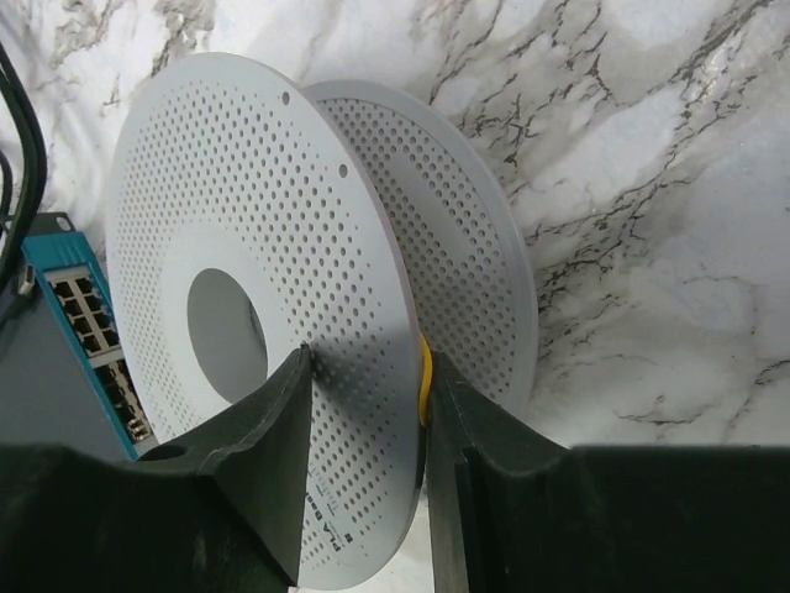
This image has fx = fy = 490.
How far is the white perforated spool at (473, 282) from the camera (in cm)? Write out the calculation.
Real size: about 14.2 cm
Edge pixels: (376, 84), (528, 394)
Size in the image = sqrt((528 - 376)^2 + (394 - 84)^2) = 345 px
Distance = focal length * real size / size in the image = 490 * 14.2 / 345 = 20.2 cm
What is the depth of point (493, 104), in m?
0.19
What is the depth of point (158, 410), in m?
0.23
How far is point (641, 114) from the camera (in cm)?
16.9
